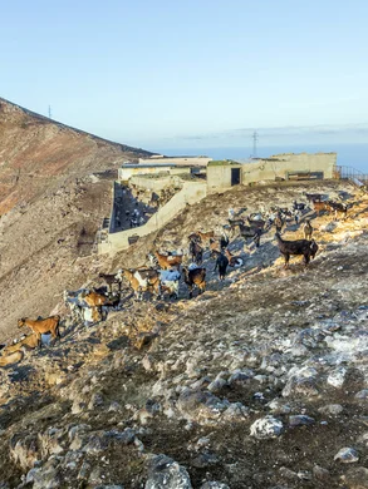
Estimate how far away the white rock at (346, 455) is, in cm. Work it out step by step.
Edge pixels: (333, 457), (359, 457)
Physical size ≈ 28.7 cm
Size in the image = 359 - 333 = 26 px
Focal length ≈ 490 px
Depth = focal length × physical size / size in the image = 490 × 28.7 / 26 = 540.9 cm
